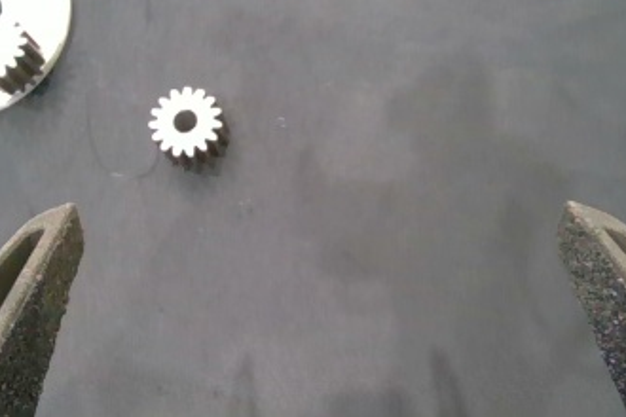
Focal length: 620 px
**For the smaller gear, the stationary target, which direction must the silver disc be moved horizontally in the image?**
Right

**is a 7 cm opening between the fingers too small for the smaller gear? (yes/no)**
No

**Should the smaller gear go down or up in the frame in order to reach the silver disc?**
Up

